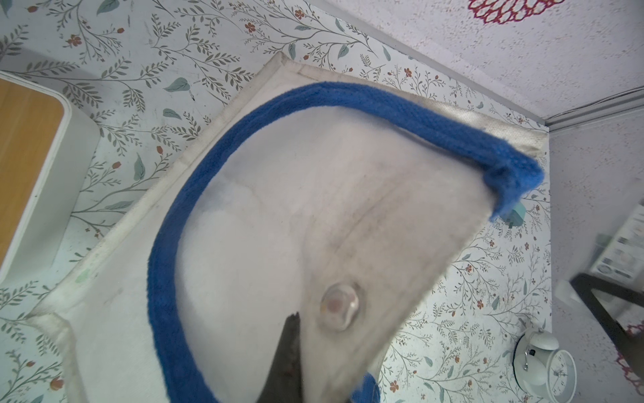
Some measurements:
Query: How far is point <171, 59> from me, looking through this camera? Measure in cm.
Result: I'd estimate 30.4 cm.
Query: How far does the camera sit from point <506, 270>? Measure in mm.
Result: That's 500 mm.
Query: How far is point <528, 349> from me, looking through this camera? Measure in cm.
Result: Maybe 47.7 cm.
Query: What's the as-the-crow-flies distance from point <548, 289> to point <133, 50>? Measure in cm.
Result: About 93.4 cm, straight-line.
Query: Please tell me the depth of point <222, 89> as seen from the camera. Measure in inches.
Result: 12.7 in from the camera.
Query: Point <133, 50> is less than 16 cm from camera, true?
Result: No
